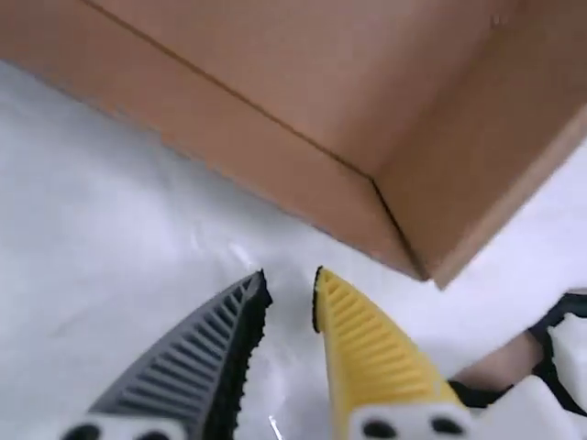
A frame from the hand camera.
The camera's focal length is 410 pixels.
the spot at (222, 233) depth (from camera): 5 in
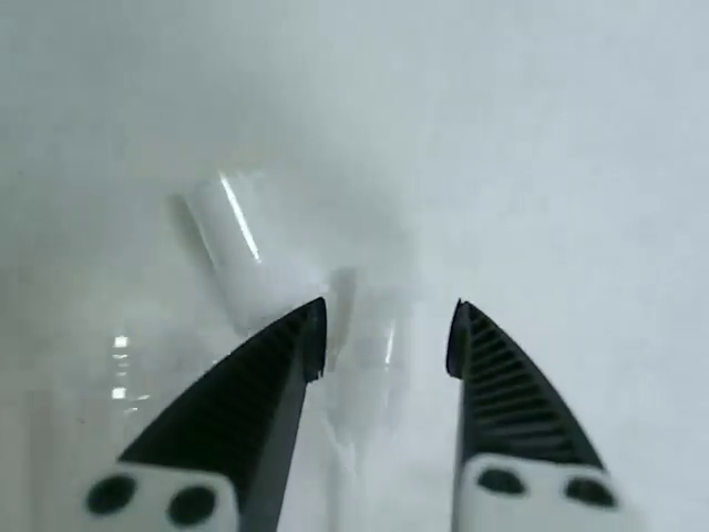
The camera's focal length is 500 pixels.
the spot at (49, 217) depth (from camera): 5 in
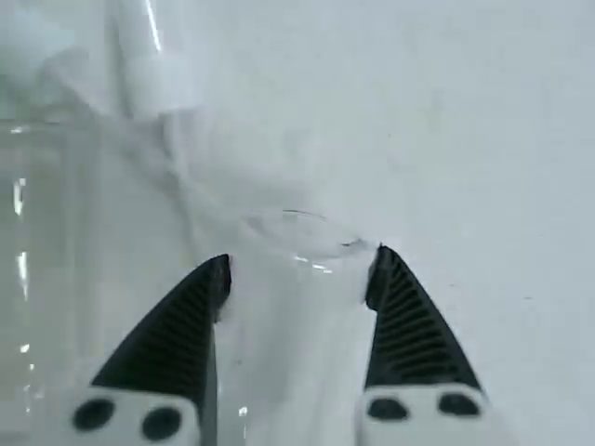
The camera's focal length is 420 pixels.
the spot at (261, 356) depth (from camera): 6 in
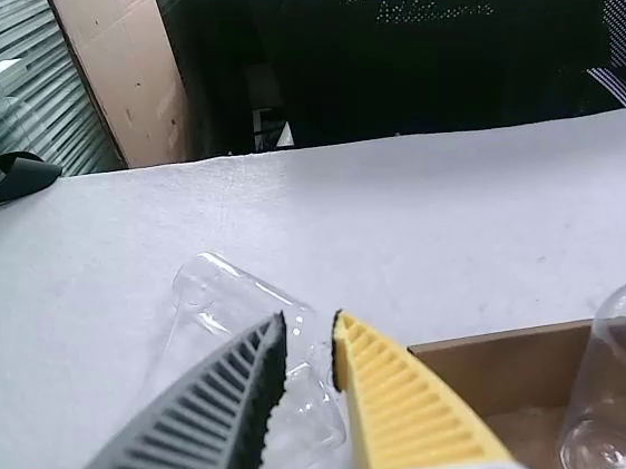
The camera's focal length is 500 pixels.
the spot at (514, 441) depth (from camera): 9 in
